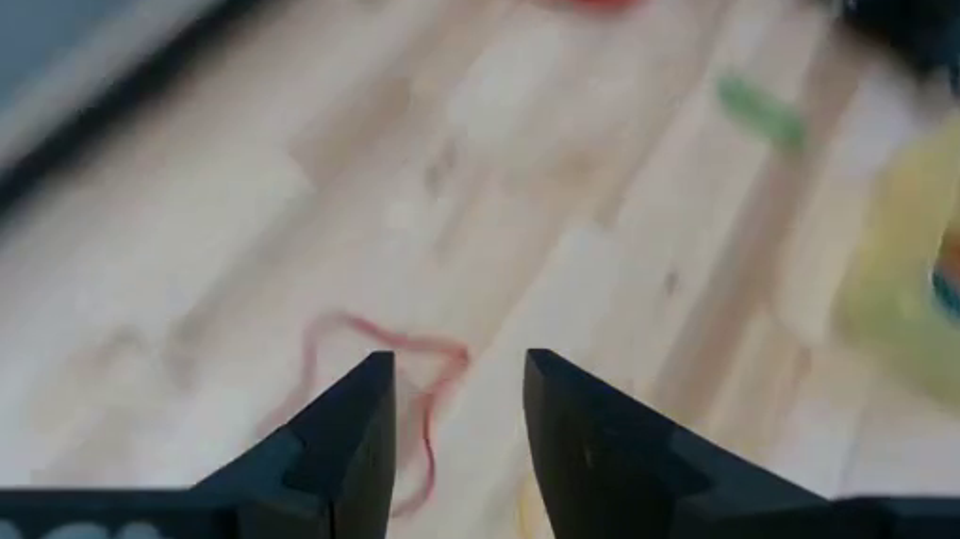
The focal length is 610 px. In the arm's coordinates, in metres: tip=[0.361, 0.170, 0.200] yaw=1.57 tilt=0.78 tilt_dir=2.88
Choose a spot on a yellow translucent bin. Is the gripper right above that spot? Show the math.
Yellow translucent bin: at (925, 296)
Spot straight below the gripper: (327, 474)
Error right in the image ~ 0.333 m
Error up in the image ~ 0.098 m
Image right, in the arm's axes = (cos(yaw), sin(yaw)) = (cos(1.57), sin(1.57)) = (0.001, 1.000)
Image up, in the arm's axes = (-sin(yaw), cos(yaw)) = (-1.000, 0.001)
Move = error right * image right + error up * image up = 0.333 * (0.001, 1.000) + 0.098 * (-1.000, 0.001) = (-0.098, 0.333) m
Goal = tip + move = (0.361, 0.170) + (-0.098, 0.333) = (0.263, 0.503) m
Distance to move = sqrt((-0.098)**2 + 0.333**2) = 0.347 m
Lined up (within 0.02 m)? 0.347 >= 0.02, so no
